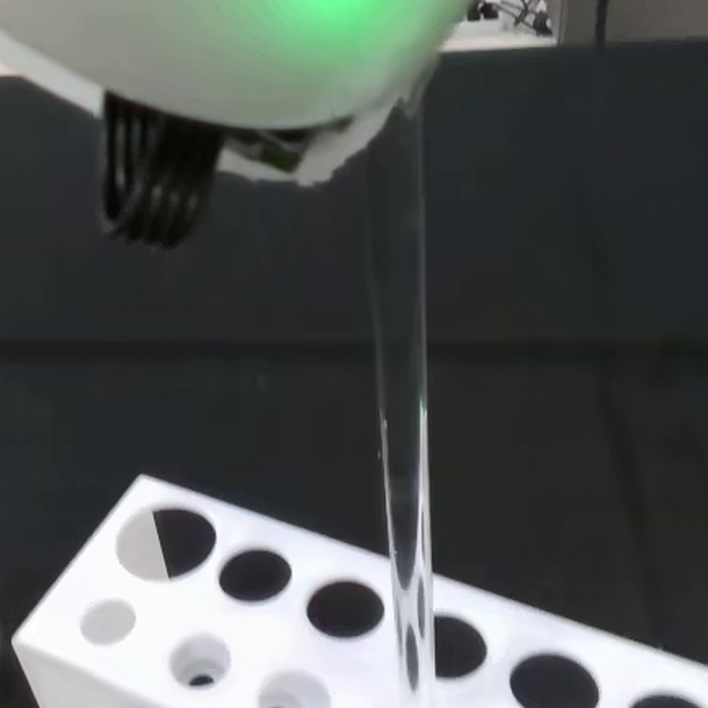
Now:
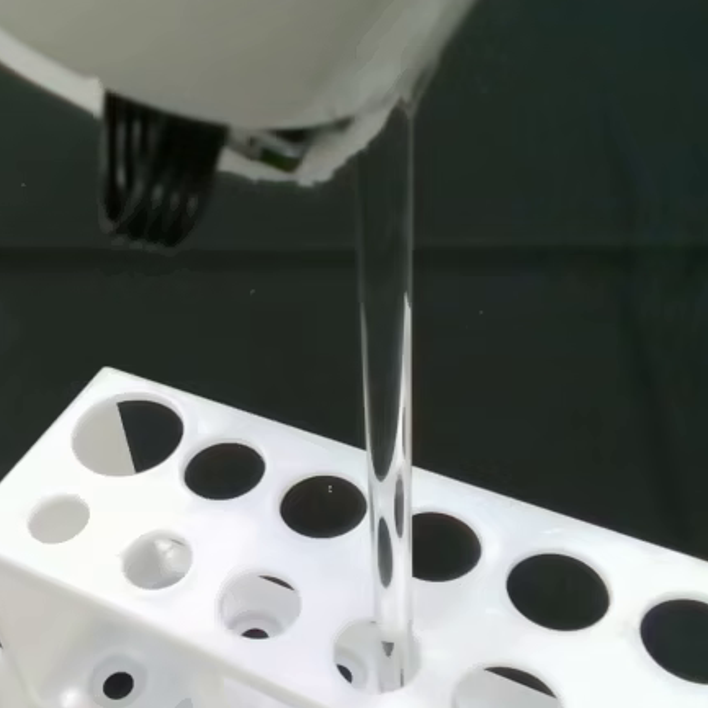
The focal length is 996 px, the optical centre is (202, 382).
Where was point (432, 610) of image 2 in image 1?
[446, 707]
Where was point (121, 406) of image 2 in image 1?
[156, 514]
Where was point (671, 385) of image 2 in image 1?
[648, 473]
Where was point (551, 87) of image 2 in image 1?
[531, 182]
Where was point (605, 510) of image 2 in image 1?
[592, 594]
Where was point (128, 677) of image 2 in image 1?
out of view
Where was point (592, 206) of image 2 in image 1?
[572, 300]
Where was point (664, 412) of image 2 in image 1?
[643, 500]
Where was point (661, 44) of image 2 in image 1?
[632, 140]
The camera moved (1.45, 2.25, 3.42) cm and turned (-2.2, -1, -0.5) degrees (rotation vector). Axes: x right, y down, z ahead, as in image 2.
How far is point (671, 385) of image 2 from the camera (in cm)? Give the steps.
Match in image 1: (648, 473)
Lens distortion: small
With the camera's turn undone = (648, 473) rotated by (2.2, 1, 0.5) degrees = (667, 439)
Disparity in y = 439 − 385 = 54 px
Pixels from centre = 439 − 382 = 57 px
Depth = (focal length × move down − pixels from centre × move ahead) ÷ disparity = (996 × 2.25 − 57 × 3.42) ÷ 54 = (2241 − 194.94) ÷ 54 = 2046.06 ÷ 54 = 37.9 cm
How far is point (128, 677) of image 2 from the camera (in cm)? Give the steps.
Match in image 1: out of view, so can't triangulate
Depth by eye ≈ 31.9 cm
